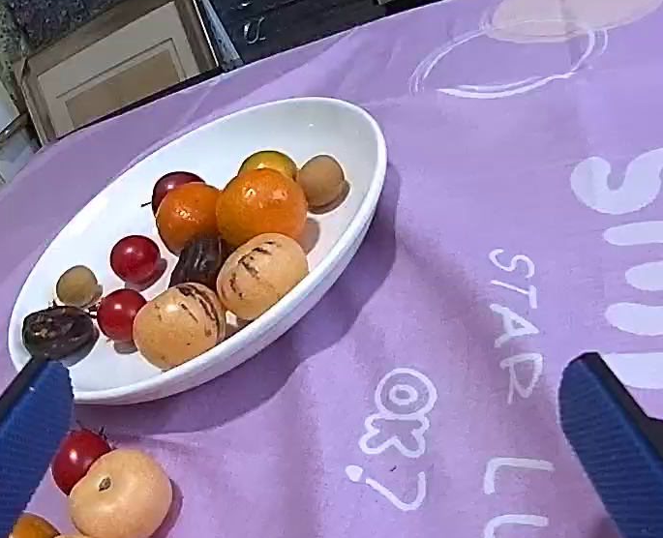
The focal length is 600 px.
The camera's distance to the point at (x=195, y=69) is greater than its distance to the point at (x=91, y=440) by 43 inches.
The point at (x=582, y=517) has a depth from the camera of 6 inches.
Relative to the camera, the point at (x=511, y=479) sits at a depth of 7 inches.
The image puts the point at (x=13, y=224) at a depth of 24 inches.
